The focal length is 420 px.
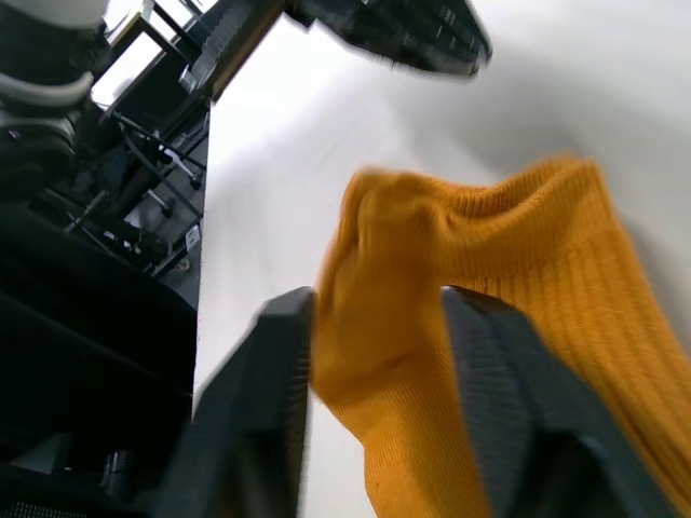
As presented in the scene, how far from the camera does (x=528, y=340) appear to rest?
69 mm

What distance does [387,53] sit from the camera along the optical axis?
0.384 ft

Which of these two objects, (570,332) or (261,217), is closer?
(570,332)

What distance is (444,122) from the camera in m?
0.215

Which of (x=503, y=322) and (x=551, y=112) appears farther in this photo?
(x=551, y=112)

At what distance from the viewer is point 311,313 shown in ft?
0.281

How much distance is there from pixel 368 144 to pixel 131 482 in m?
0.489

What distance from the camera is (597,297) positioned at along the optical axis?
0.332 feet

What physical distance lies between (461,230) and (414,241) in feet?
0.046

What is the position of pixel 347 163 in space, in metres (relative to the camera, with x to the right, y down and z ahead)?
(0.001, -0.056, 0.248)

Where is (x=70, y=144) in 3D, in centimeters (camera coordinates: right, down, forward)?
(-17.9, -7.5, 27.2)

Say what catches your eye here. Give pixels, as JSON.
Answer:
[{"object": "yellow fabric", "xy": [464, 281]}]

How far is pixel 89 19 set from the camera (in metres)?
0.213

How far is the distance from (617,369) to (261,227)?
8.42 inches

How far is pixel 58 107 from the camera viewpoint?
24.5cm

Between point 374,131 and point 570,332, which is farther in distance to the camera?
point 374,131

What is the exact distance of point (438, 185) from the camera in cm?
13.6

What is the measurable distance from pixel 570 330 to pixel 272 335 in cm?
7.2
